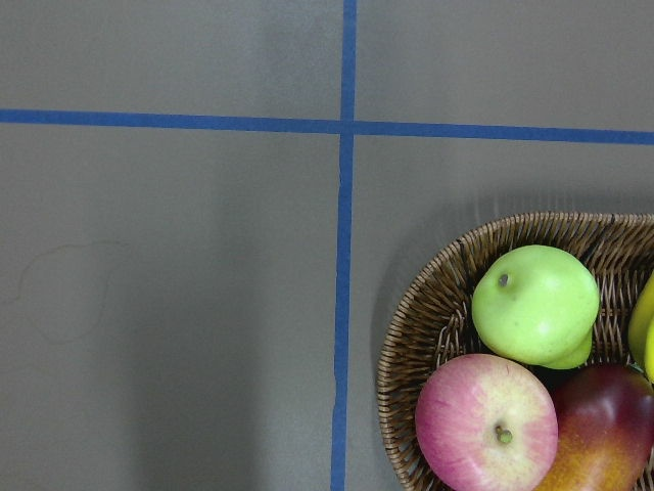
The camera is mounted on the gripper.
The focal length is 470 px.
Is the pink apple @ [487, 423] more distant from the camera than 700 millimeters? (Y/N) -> N
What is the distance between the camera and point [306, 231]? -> 345 millimeters, roughly.
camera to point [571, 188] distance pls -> Estimated at 353 millimeters.
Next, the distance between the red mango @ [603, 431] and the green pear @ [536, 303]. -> Looks like 85 millimeters.
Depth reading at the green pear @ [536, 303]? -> Its depth is about 280 millimeters.
